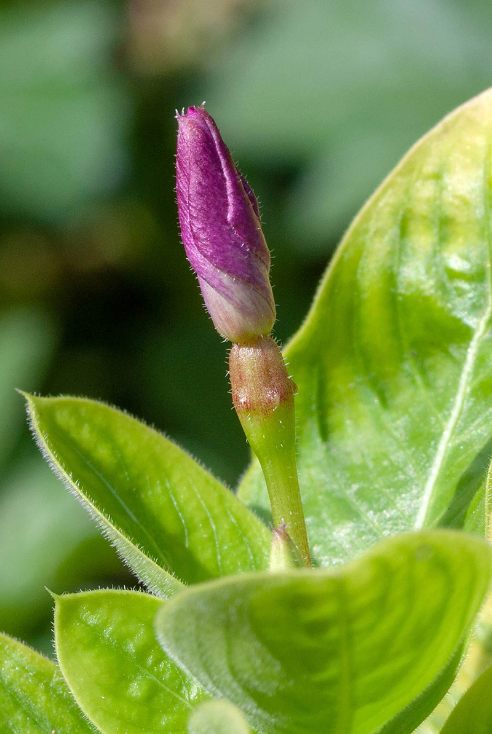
- the purple flower bud at x=222, y=230 depth (from camera): 9.7 cm
- required jaw opening for the purple flower bud at x=222, y=230: 0.6 cm
- the purple flower bud at x=222, y=230 real-world length: 1.7 cm
